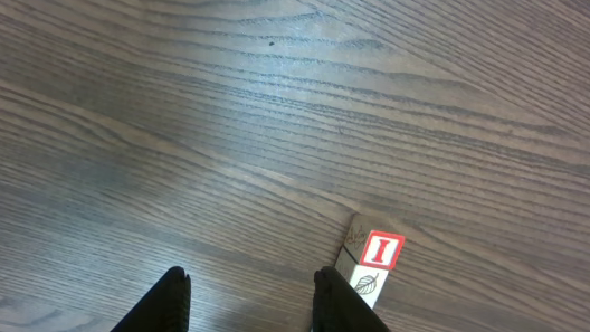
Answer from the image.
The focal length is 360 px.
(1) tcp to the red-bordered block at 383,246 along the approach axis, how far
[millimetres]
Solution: 148 mm.
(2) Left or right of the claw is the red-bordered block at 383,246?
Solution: Right.
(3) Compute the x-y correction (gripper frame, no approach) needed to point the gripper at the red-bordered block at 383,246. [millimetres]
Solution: Right: 104 mm, then down: 109 mm.
